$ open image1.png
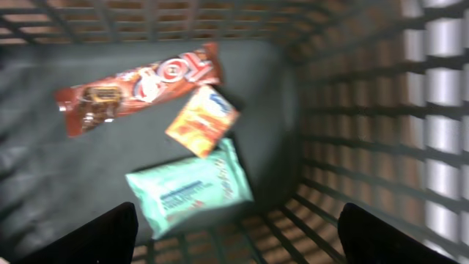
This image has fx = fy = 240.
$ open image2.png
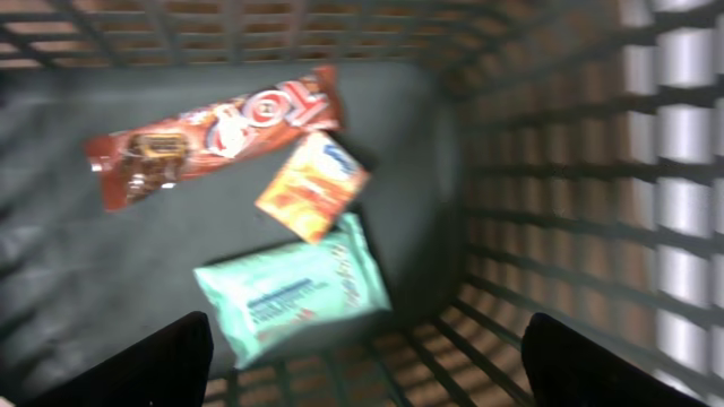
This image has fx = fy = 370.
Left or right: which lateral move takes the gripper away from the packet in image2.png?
right
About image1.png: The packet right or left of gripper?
left
